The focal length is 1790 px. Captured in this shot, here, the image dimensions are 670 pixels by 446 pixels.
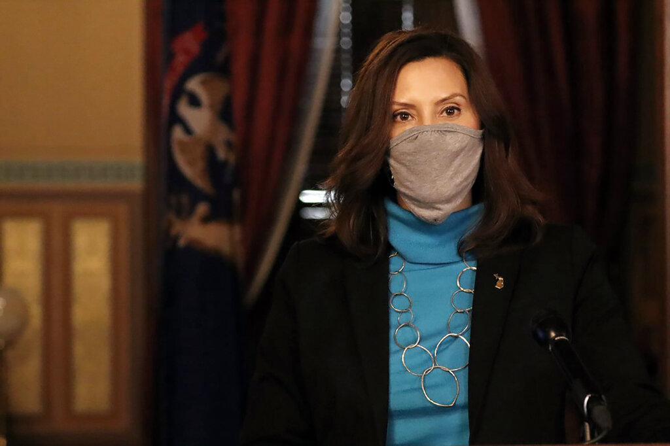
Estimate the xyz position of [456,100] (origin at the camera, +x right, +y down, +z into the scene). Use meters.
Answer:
(0.23, -0.23, 3.40)

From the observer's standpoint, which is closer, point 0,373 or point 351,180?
point 351,180

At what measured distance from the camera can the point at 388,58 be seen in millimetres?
3414

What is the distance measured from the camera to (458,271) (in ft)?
11.2

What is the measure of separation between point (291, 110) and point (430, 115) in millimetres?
4161

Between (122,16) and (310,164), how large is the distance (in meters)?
1.07

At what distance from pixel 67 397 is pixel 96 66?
144 centimetres

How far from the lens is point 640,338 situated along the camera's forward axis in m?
7.57

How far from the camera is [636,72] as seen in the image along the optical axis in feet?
24.9

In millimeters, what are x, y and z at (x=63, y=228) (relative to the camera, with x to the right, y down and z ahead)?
(-1174, 24, 7746)

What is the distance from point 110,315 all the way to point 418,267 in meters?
4.41

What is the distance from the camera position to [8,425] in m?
7.61

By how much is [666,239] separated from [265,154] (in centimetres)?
230

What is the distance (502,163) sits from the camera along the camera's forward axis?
137 inches

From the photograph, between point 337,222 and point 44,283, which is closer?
point 337,222

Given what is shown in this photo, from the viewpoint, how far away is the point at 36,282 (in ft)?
25.3

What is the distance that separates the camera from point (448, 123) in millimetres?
3367

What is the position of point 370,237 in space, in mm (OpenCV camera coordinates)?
(71, 28, 3568)

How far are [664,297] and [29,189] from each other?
3.10 metres

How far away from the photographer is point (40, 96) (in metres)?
7.76

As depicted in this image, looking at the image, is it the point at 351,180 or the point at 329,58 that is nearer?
the point at 351,180
